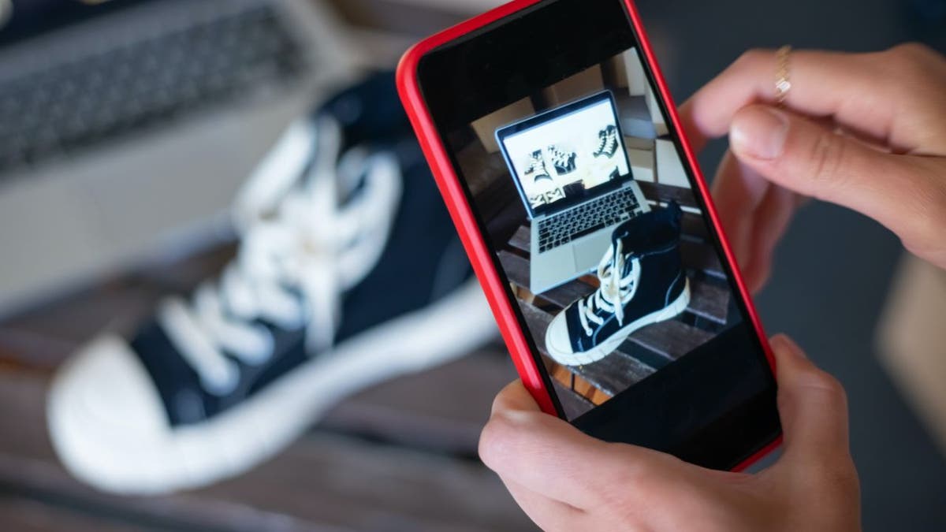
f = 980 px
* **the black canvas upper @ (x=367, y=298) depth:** 0.50 m
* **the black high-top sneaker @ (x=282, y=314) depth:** 0.49 m
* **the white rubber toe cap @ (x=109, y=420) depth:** 0.48 m
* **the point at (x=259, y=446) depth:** 0.48 m
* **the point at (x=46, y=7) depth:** 0.50 m
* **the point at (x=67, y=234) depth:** 0.49 m
